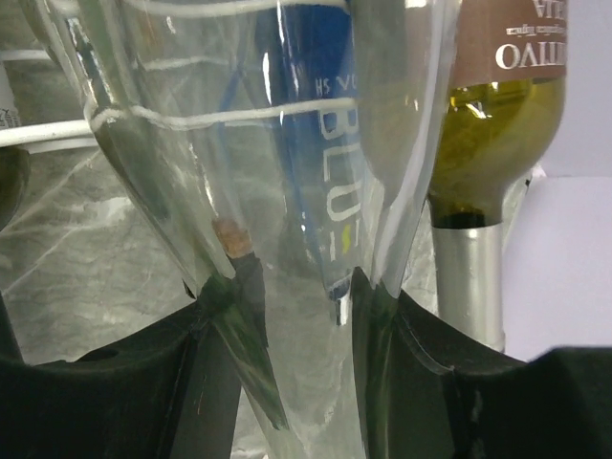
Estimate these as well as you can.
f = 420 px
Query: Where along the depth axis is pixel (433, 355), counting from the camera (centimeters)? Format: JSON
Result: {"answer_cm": 7.5}
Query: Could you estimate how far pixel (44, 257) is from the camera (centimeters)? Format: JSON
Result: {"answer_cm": 21.3}
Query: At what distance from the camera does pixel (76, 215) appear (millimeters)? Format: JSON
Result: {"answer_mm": 219}
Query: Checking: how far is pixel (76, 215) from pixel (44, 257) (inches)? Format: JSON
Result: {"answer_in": 1.0}
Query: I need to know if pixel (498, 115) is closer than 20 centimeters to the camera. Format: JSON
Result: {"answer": true}
